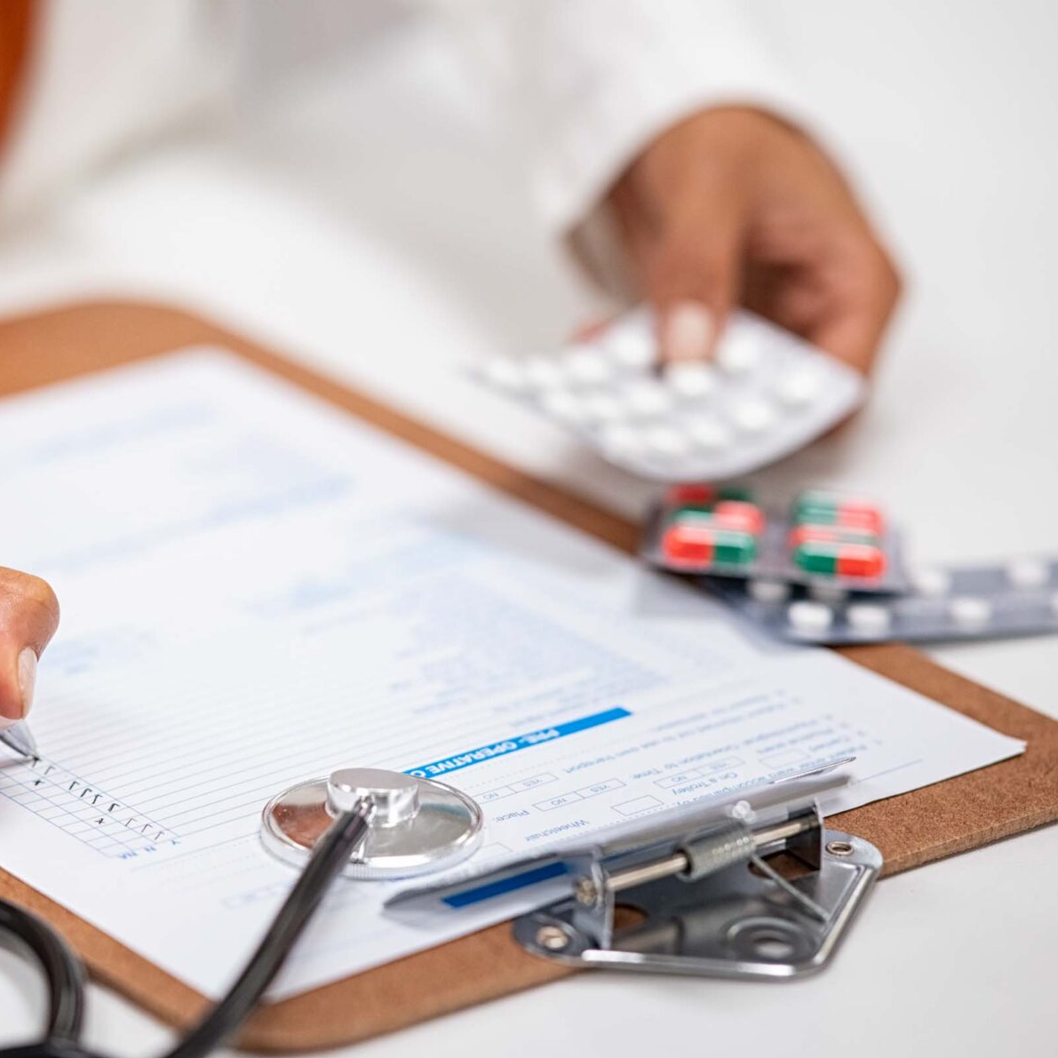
What depth does the camera see the blister pack of white pill at (685, 397) at? No need to be exact. Tell me briefly.
75 cm from the camera.
Which is nearer to us in this shot, the medical form paper or the metal clip on clipboard at (684, 891)? Tell me briefly.
The metal clip on clipboard.
In this picture, how far from the camera is pixel (321, 578)? No need to be exact. Tell me briefly.
71 cm, roughly.
Tell me the distance between the camera and pixel (693, 347). No need to be exact. Tell me briefly.
It's about 77 cm away.
Find the distance between the medical form paper at (336, 654) and the metal clip on clipboard at (684, 891). No need to be exact. Tell me briefly.
About 13 cm apart.
Pixel (47, 370) — depth? No need to be exact. Tell me briefly.
Close to 85 cm.
How far does the camera sit from pixel (1020, 391)? No need to be exact. Tell me briefly.
It's 85 cm away.
